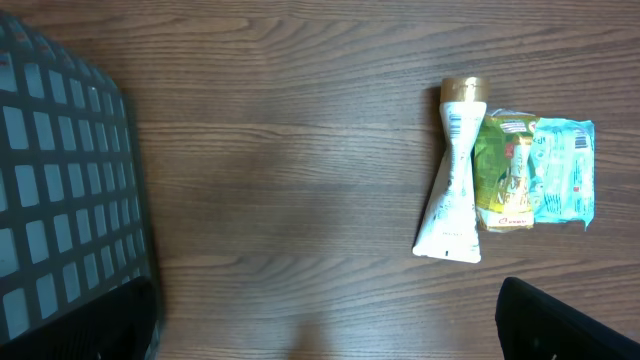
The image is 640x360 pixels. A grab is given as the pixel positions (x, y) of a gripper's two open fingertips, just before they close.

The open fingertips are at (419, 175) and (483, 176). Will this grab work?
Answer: Yes

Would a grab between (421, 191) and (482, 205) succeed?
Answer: Yes

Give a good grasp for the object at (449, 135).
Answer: [[430, 171], [474, 175]]

